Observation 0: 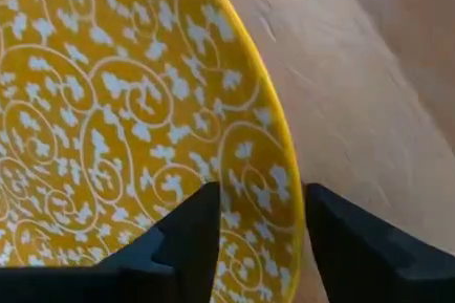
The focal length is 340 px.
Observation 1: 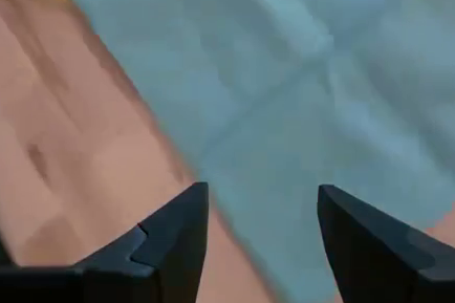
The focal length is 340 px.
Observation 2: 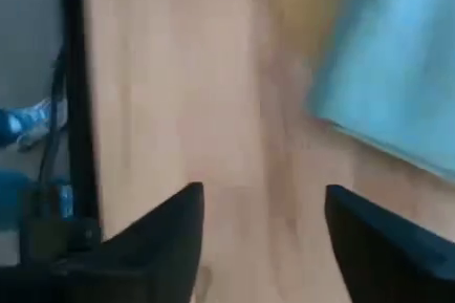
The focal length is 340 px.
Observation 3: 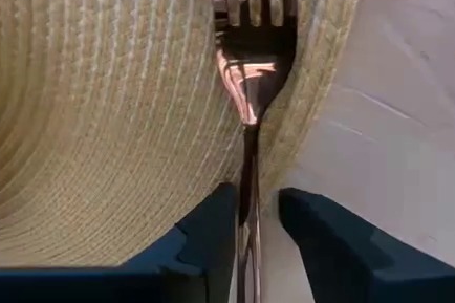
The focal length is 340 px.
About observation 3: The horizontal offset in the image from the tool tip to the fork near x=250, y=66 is 0.3 in to the left.
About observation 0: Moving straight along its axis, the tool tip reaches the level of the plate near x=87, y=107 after 0.8 in.
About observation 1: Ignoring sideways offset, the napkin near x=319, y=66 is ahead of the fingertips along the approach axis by 4.3 in.
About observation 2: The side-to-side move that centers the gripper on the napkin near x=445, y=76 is 3.5 in to the right.
